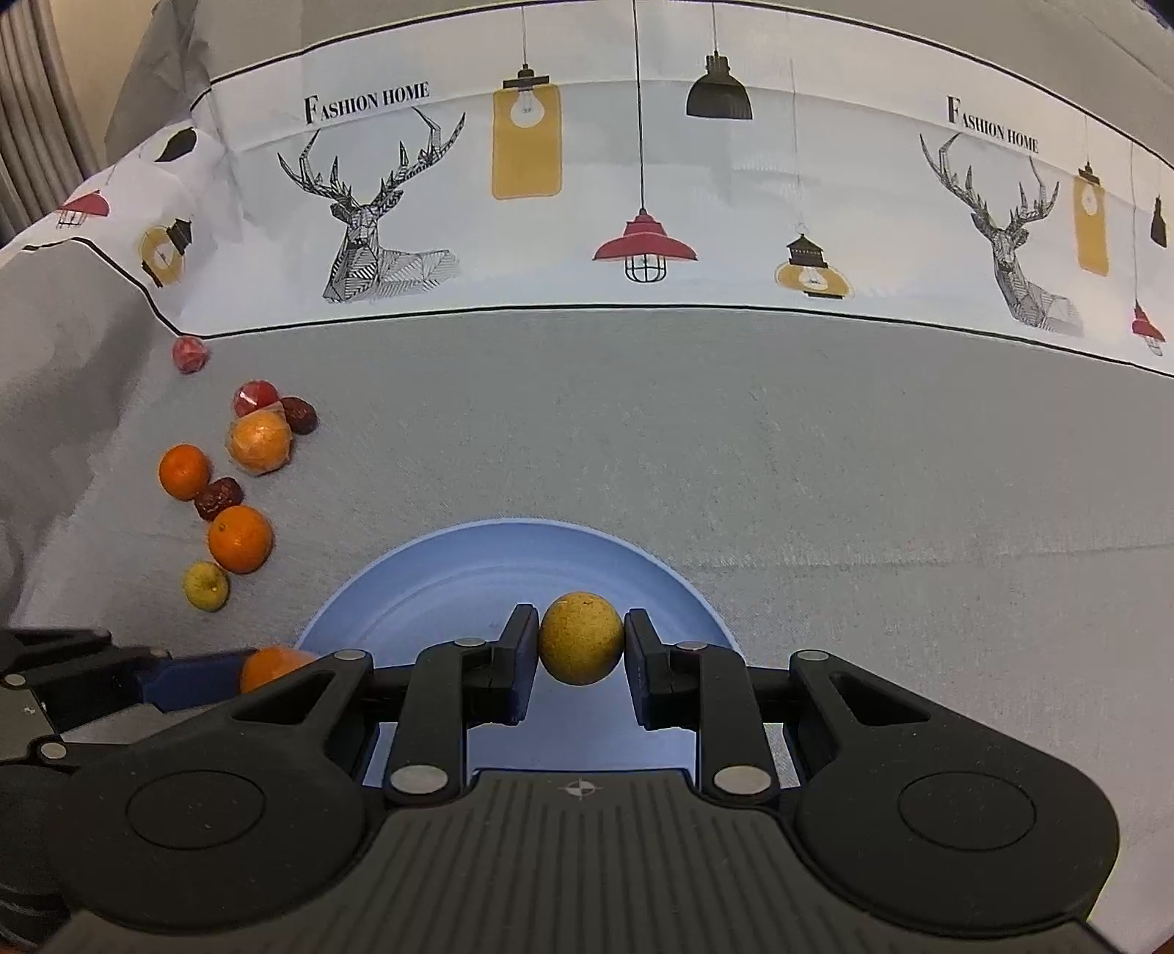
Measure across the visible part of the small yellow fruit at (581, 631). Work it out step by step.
Real size ≈ 2.4 cm
Endpoints: (581, 592), (581, 685)
Size in pixels = 685 - 592 = 93 px
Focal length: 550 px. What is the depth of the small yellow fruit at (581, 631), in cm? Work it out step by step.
Distance = focal length × real size / size in pixels = 550 × 2.4 / 93 = 14.2 cm
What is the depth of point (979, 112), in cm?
33.2
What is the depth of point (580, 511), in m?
0.28
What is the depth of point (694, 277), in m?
0.40
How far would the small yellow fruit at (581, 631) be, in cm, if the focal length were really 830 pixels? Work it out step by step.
Distance = focal length × real size / size in pixels = 830 × 2.4 / 93 = 21.4 cm
